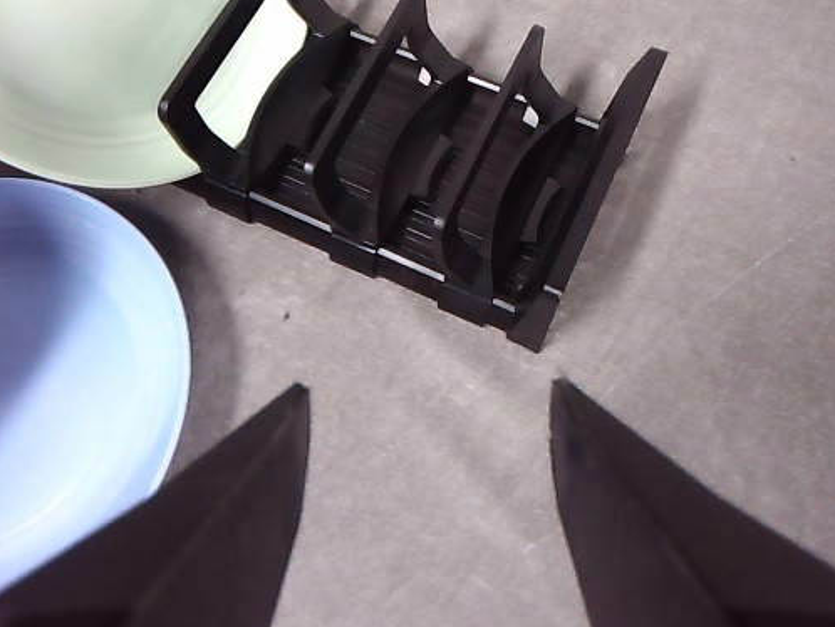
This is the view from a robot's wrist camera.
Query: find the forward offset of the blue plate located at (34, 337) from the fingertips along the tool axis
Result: 19.7 centimetres
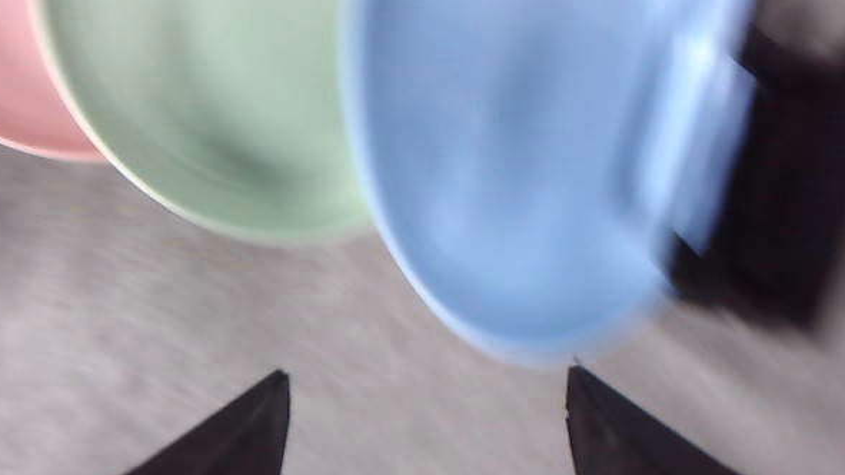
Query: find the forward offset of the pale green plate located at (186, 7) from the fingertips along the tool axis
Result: 19.9 centimetres
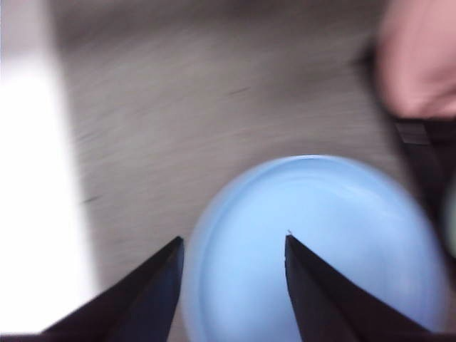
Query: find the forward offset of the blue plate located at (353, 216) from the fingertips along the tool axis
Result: 14.2 centimetres
